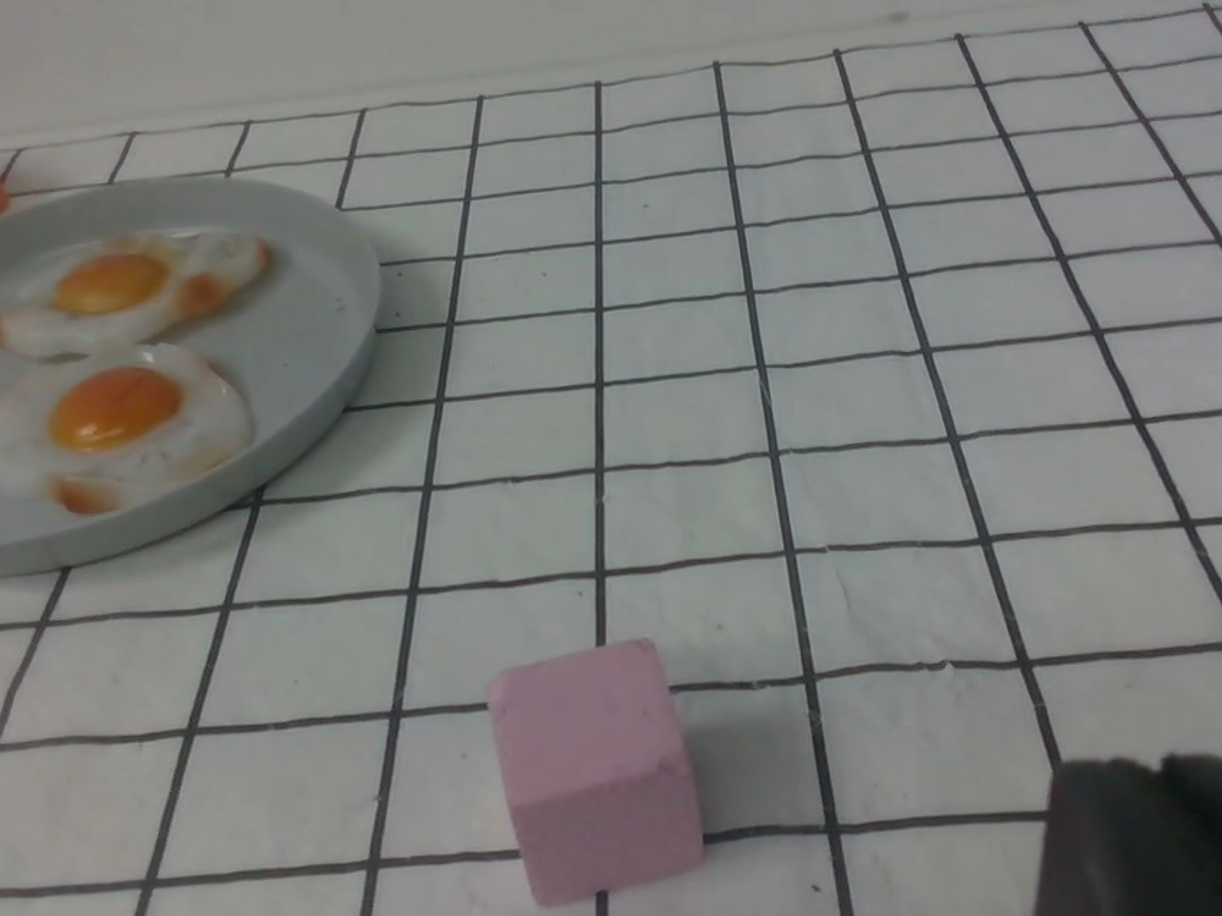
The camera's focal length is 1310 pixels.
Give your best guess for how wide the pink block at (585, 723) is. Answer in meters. 0.034 meters.
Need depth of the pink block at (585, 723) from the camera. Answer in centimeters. 25.1 centimeters.
